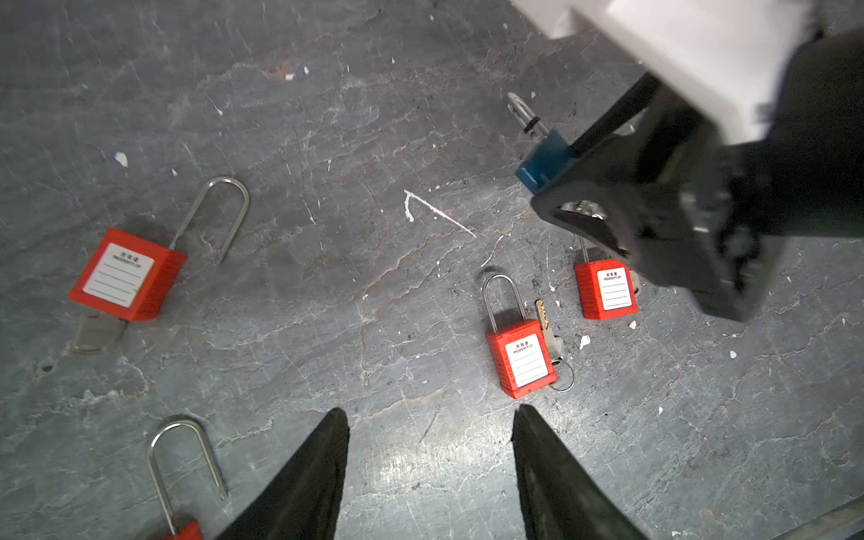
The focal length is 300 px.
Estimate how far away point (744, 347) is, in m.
0.293
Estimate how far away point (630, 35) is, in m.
0.087
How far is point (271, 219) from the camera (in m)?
0.227
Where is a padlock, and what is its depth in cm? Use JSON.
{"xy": [523, 362], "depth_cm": 22.9}
